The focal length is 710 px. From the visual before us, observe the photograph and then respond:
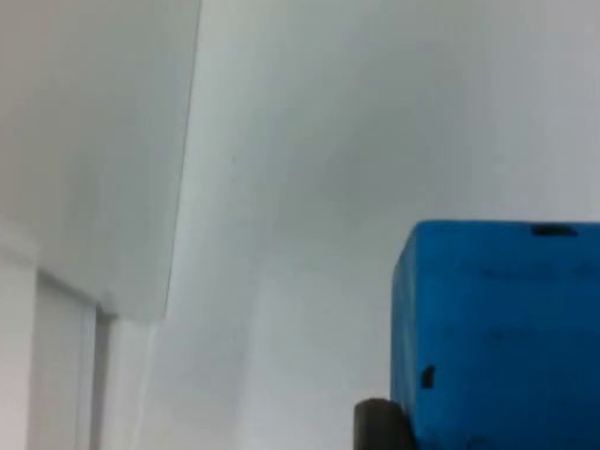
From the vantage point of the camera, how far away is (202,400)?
297mm

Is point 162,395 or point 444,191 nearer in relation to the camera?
point 162,395

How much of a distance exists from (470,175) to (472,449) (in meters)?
0.240

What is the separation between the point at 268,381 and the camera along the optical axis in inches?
11.78

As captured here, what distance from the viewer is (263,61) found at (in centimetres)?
34.4

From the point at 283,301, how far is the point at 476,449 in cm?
21.5

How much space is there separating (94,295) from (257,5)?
0.173 meters

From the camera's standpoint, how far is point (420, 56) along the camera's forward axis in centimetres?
34.3

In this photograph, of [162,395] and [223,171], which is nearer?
[162,395]

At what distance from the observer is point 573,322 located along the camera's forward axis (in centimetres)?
10.2

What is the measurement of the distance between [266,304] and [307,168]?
66 mm

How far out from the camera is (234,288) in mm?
311

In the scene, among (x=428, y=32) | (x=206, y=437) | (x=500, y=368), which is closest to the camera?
(x=500, y=368)

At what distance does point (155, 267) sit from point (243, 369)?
0.057m

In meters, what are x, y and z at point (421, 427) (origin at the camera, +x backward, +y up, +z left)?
(-0.099, -0.028, -0.017)

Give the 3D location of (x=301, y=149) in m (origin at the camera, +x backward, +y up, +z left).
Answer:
(-0.330, 0.035, -0.001)

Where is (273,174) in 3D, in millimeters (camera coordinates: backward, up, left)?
(-327, 23, 12)

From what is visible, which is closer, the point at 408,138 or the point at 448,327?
the point at 448,327

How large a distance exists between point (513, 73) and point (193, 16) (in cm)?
15.0

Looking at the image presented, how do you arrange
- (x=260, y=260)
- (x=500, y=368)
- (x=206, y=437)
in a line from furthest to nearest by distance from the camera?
(x=260, y=260), (x=206, y=437), (x=500, y=368)

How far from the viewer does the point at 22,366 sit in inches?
11.91

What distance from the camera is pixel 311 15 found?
0.350 meters

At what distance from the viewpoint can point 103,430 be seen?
294mm
